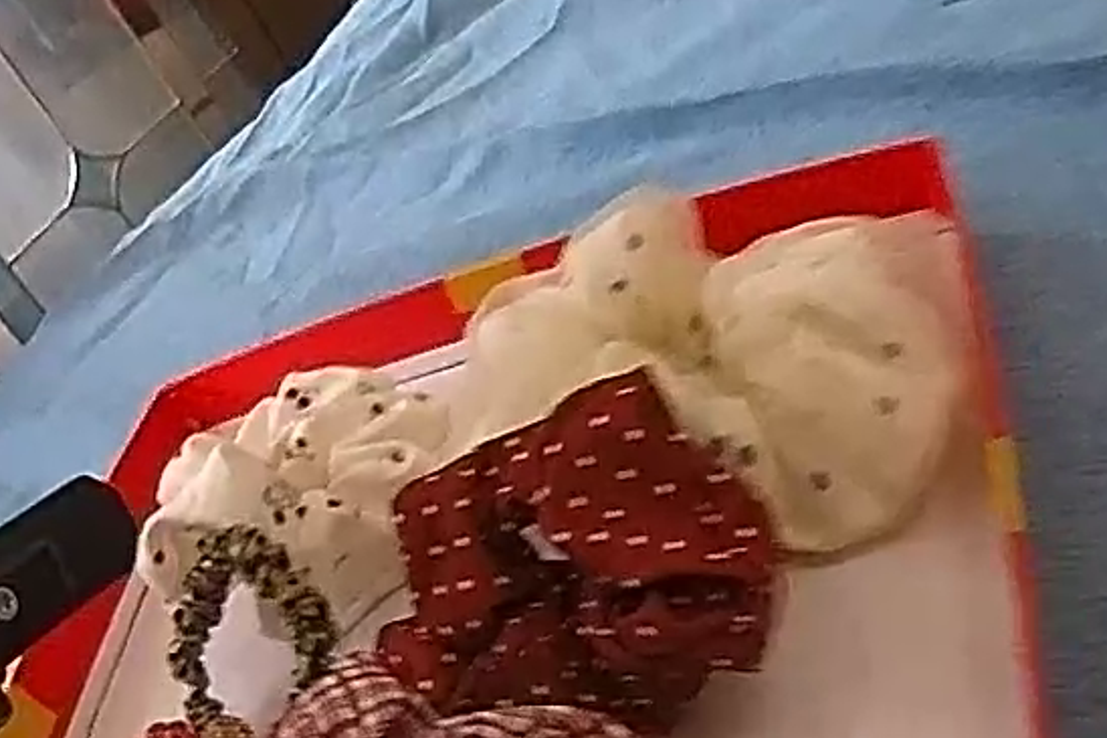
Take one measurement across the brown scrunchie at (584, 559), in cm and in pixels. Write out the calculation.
Real size ≈ 6.7 cm
Opposite edges: (493, 442), (653, 730)
Size in the image = √((653 - 493)² + (730 - 442)²) = 329 px
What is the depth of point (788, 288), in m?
0.271
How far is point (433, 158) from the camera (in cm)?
50.4
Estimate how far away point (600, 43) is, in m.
0.527
